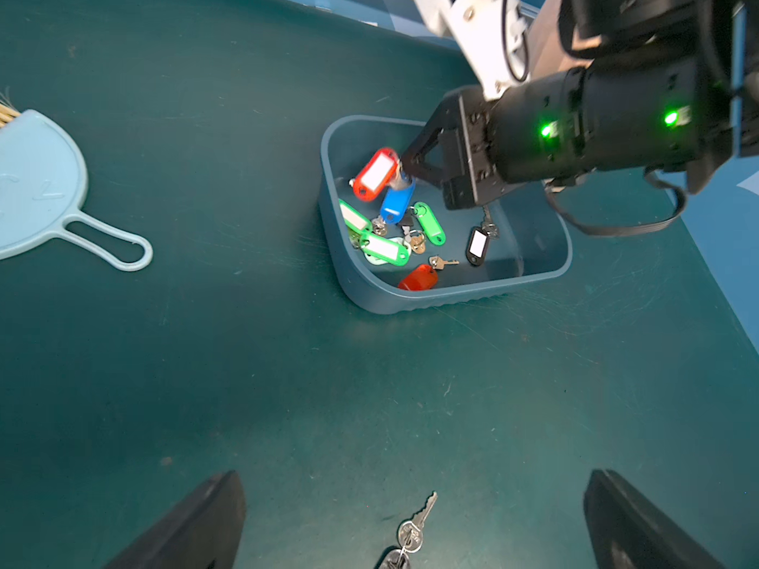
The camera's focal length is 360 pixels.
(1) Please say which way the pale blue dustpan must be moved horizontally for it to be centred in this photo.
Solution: Right
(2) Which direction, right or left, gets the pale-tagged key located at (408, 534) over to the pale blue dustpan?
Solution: Left
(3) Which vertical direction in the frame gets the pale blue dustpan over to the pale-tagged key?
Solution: Down
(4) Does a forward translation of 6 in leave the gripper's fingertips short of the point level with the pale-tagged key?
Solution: No
